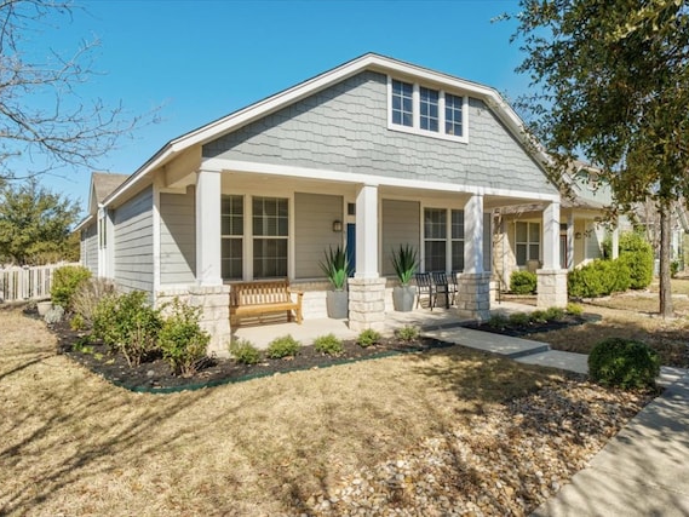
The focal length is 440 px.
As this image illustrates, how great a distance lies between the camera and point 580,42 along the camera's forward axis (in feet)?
14.2

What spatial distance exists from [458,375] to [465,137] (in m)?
5.99

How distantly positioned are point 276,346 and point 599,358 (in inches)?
171

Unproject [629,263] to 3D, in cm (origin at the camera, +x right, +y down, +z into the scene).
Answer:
(1102, 19, 1673)

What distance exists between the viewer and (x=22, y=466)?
138 inches

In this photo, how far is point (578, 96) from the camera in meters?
4.51

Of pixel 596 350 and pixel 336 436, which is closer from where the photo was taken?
pixel 336 436

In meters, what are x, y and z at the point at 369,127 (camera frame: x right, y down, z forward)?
(0.49, -2.52, 8.44)

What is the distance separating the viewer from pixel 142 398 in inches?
199

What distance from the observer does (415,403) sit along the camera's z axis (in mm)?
4780

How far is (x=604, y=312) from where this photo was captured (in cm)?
1153

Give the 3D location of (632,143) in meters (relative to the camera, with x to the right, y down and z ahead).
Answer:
(2.63, -1.05, 3.94)

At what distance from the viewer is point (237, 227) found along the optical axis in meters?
9.53

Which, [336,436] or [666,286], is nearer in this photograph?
[336,436]

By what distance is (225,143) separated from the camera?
6.91 metres

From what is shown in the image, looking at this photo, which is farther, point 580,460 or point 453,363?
point 453,363

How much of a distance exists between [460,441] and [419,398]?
3.79 ft

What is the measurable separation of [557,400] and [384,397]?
192 cm

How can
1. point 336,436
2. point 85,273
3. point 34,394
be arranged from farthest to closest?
1. point 85,273
2. point 34,394
3. point 336,436

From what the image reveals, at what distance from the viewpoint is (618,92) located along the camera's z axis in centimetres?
412

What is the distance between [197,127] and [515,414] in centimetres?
567

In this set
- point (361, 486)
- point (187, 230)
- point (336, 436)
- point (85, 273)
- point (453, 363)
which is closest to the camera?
point (361, 486)

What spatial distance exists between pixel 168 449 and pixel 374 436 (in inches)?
69.5
